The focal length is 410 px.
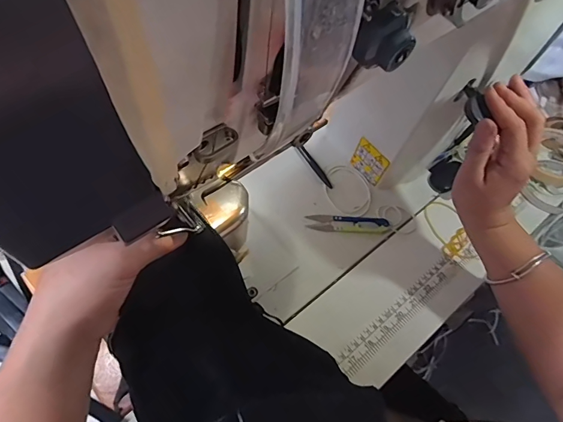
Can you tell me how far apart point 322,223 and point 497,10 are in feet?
0.942

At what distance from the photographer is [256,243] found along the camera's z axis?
0.487 meters

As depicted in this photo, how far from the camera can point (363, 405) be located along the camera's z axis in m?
0.245

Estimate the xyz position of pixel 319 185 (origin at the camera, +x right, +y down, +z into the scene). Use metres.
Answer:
(0.049, -0.033, 0.534)

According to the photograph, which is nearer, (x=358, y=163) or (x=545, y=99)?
(x=358, y=163)

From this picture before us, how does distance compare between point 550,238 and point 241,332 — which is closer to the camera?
point 241,332

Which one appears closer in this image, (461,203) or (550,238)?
(461,203)

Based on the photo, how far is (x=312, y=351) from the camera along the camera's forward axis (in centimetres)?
33.1

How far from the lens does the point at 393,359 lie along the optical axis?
43.5cm

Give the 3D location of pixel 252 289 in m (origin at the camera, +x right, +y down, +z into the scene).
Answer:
(-0.032, 0.087, 0.457)

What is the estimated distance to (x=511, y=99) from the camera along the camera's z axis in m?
0.365

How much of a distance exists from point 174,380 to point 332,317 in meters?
0.215

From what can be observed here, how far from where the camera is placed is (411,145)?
53.3 centimetres

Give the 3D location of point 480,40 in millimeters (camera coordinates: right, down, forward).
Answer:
(163, -139, 334)

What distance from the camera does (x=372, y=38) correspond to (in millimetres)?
144

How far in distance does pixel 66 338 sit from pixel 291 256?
0.286 m

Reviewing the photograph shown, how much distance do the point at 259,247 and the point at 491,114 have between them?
0.911 feet

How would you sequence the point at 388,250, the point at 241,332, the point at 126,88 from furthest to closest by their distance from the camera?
1. the point at 388,250
2. the point at 241,332
3. the point at 126,88

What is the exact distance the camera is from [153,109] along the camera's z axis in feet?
0.432

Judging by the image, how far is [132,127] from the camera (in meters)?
0.129

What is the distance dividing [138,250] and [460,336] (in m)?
1.110

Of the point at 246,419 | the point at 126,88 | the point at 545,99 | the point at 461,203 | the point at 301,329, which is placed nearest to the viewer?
the point at 126,88

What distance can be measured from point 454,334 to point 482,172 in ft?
2.973
